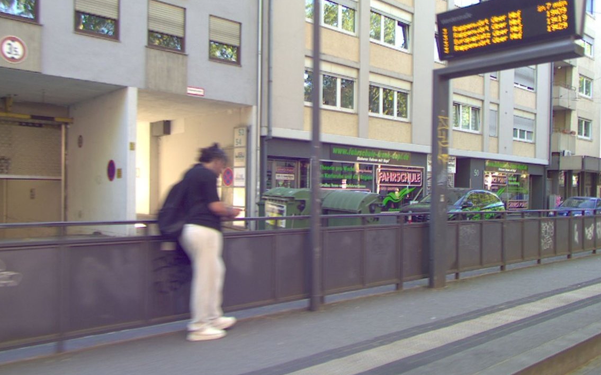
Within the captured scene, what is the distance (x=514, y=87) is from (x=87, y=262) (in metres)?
28.5

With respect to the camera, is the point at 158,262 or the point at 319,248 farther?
the point at 319,248

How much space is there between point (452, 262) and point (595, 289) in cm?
174

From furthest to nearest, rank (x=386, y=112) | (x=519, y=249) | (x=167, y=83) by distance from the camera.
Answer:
(x=386, y=112), (x=167, y=83), (x=519, y=249)

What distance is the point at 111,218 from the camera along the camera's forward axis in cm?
415

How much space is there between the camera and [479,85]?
1036 inches

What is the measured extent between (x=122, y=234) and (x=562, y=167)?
3355 cm

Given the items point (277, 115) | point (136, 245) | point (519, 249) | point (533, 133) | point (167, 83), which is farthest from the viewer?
point (533, 133)

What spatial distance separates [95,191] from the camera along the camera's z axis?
1528cm

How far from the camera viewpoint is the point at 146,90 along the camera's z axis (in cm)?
1455

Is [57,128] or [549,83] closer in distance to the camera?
[57,128]

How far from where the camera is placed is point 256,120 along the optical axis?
54.7 ft

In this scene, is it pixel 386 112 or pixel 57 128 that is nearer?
pixel 57 128

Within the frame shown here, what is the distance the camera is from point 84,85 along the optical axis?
13.9 metres

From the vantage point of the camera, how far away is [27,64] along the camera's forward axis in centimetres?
1190

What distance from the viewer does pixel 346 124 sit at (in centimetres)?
1958

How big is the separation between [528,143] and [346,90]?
14592 millimetres

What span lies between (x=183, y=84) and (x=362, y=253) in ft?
33.0

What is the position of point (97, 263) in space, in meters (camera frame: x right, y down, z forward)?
(-1.59, 0.57, 4.01)

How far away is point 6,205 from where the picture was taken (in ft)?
74.0

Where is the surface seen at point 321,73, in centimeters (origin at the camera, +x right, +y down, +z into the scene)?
(21, -113, 549)

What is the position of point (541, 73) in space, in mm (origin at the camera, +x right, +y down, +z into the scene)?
(13703, -6283, 30958)

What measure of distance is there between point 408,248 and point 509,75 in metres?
24.2
